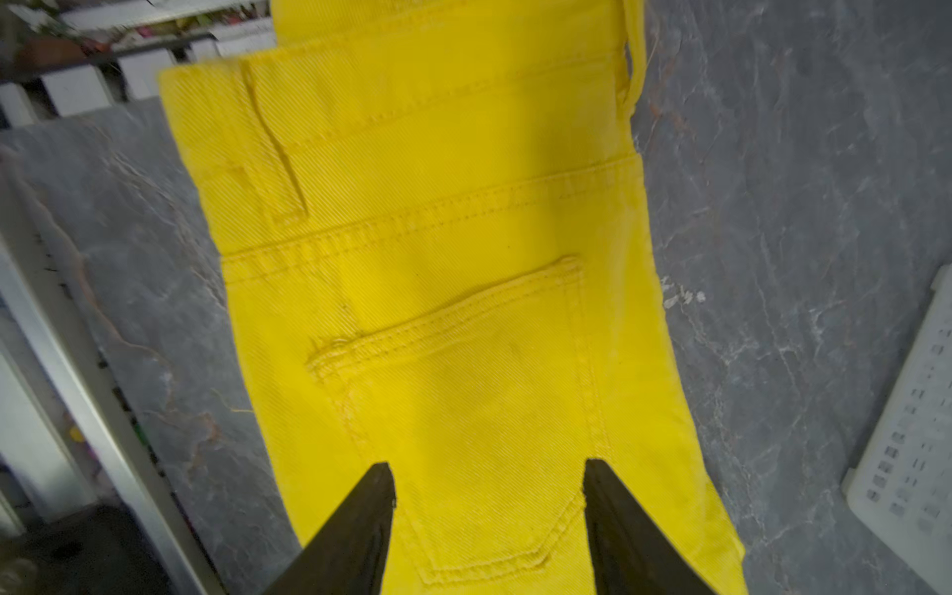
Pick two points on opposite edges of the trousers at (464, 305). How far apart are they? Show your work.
Physical size ~ 19.8 cm
Opposite edges: (236, 348), (655, 270)
Size in the image = sqrt((655 - 236)**2 + (348 - 270)**2) = 426 px
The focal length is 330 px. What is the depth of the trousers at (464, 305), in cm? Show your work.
Distance = focal length * physical size / size in the image = 330 * 19.8 / 426 = 15.3 cm
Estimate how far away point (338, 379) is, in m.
0.147
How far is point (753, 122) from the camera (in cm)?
19.6
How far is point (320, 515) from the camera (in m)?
0.151
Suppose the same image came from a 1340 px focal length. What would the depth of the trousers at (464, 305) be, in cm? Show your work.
Distance = focal length * physical size / size in the image = 1340 * 19.8 / 426 = 62.3 cm
